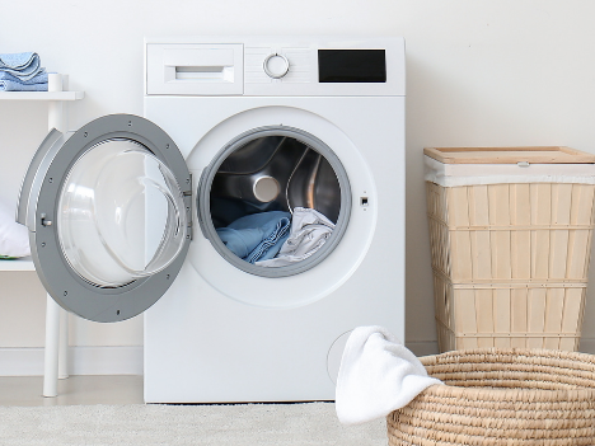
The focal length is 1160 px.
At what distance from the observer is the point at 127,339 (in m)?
3.01

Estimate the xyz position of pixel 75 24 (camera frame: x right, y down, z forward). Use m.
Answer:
(-0.56, -0.50, 2.93)

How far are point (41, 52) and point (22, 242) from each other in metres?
0.52

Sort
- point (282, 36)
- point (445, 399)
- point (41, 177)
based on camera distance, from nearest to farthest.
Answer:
point (445, 399)
point (41, 177)
point (282, 36)

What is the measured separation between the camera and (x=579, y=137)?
9.92ft

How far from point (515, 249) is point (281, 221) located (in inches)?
21.3

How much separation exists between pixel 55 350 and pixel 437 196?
38.3 inches

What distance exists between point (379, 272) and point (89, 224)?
649 millimetres

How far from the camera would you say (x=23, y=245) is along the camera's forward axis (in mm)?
2712

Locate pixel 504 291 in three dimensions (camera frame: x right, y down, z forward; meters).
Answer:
(0.47, 0.16, 2.65)

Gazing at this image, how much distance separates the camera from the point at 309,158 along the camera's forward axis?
269cm

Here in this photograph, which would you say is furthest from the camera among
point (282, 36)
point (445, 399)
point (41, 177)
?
point (282, 36)

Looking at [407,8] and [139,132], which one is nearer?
[139,132]

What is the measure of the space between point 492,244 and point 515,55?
2.03ft

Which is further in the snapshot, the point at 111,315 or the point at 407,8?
the point at 407,8

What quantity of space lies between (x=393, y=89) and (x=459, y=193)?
0.28 meters

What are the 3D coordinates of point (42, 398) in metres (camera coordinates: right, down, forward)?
(-0.59, 0.41, 2.75)

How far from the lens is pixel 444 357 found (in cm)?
202

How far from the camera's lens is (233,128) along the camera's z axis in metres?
2.56

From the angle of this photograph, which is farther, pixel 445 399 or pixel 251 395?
pixel 251 395

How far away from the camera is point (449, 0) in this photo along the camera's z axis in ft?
9.73

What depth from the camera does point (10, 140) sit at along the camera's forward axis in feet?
9.67

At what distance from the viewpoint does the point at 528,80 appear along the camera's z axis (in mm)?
2995
